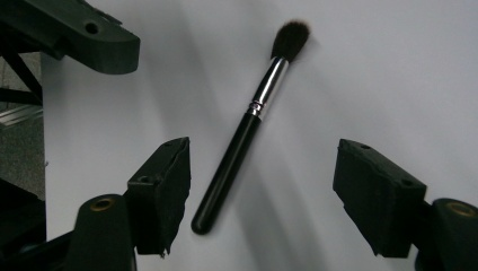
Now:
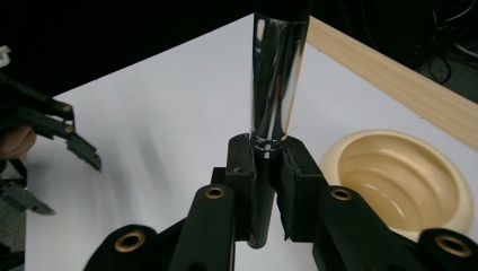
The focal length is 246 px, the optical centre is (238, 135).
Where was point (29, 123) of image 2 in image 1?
moved
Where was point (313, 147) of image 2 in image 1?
out of view
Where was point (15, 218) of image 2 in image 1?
[35, 133]
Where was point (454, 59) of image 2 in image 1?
out of view
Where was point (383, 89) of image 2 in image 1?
out of view
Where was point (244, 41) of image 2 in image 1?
out of view
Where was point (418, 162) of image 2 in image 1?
out of view
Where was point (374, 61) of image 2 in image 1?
out of view
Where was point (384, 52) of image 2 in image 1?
out of view
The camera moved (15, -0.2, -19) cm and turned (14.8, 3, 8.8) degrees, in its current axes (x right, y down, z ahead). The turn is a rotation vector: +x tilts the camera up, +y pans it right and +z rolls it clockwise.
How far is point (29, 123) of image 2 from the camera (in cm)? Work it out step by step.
Same point in image 1: it moved, so can't triangulate
Depth ≈ 22.8 cm
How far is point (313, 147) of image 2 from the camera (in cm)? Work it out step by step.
Same point in image 1: out of view, so can't triangulate
Depth ≈ 31.4 cm
